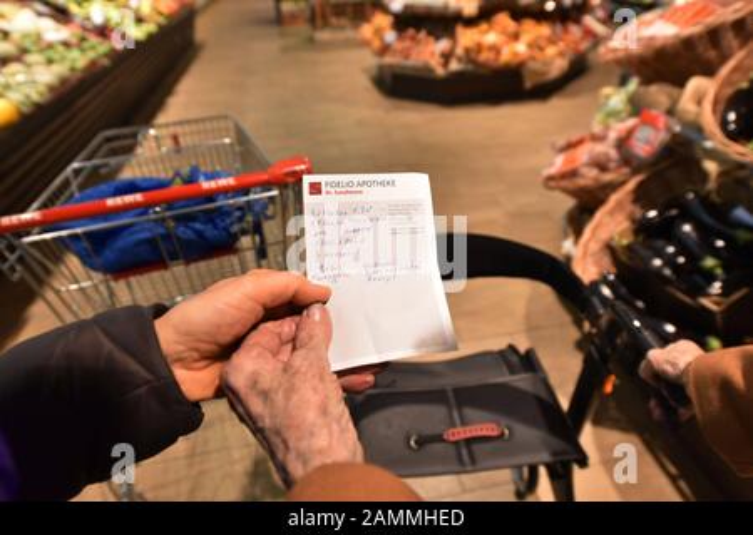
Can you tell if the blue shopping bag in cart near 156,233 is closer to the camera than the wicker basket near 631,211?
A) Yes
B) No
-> A)
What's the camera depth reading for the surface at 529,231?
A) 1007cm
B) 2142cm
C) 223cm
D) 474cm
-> C)
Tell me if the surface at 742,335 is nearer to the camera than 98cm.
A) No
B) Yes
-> A)
